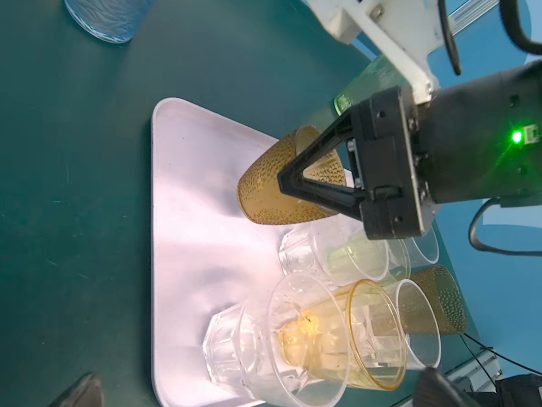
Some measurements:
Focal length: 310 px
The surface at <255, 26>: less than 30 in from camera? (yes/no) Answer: yes
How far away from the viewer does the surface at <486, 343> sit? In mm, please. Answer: Roughly 708 mm.
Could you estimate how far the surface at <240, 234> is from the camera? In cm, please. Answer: 31.2 cm, roughly.
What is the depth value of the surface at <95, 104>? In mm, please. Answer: Looks like 253 mm.
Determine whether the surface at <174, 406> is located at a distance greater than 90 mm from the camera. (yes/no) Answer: yes
